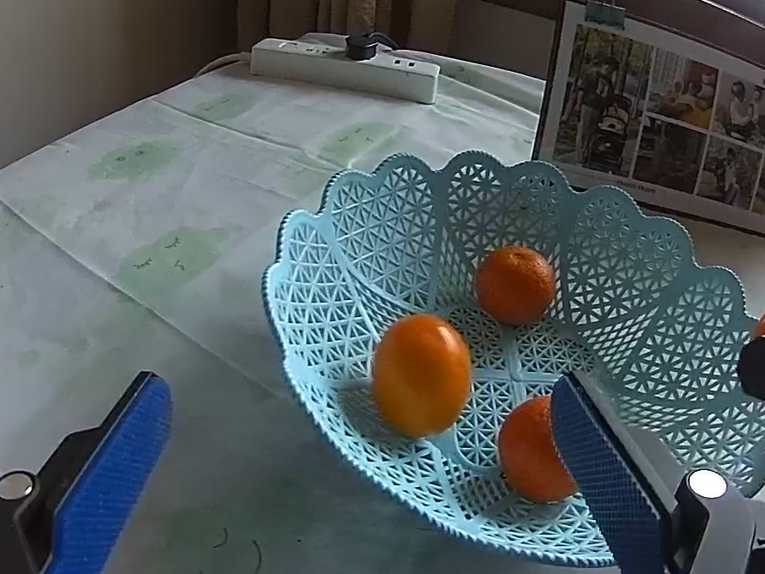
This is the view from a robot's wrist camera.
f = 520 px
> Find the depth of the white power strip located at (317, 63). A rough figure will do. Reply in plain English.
Relative to the camera, the white power strip located at (317, 63) sits at a depth of 48 centimetres.
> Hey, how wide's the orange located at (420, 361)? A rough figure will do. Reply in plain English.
The real width of the orange located at (420, 361) is roughly 4 centimetres.
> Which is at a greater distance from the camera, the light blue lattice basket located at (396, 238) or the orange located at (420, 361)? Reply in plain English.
Seen from the camera, of the light blue lattice basket located at (396, 238) and the orange located at (420, 361) the further one is the light blue lattice basket.
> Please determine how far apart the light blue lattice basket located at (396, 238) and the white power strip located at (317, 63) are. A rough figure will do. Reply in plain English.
The distance separating the light blue lattice basket located at (396, 238) and the white power strip located at (317, 63) is roughly 29 centimetres.
